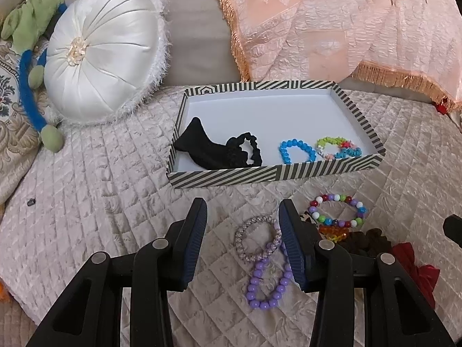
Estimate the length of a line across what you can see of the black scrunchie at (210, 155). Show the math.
True span ≈ 12.4 cm
Opposite edges: (179, 136), (261, 161)
Span in the image = √((261 - 179)² + (161 - 136)²) = 86 px
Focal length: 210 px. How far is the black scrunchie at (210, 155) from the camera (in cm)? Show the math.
Distance from the camera = focal length × true span / span in the image = 210 × 12.4 / 86 = 30.3 cm
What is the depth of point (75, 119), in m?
0.395
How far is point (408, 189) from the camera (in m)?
0.263
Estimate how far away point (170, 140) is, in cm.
36.7
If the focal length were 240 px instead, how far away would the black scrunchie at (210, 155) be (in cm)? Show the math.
Distance from the camera = focal length × true span / span in the image = 240 × 12.4 / 86 = 34.6 cm
